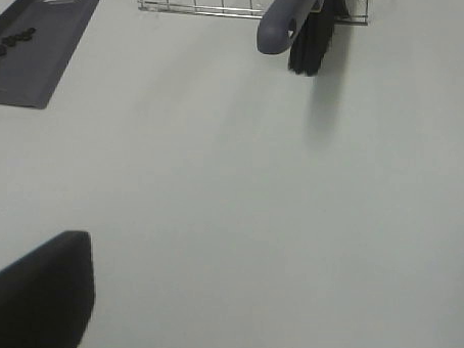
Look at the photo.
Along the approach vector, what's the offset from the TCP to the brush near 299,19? About 33.8 centimeters.
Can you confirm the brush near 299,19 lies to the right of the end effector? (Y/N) Y.
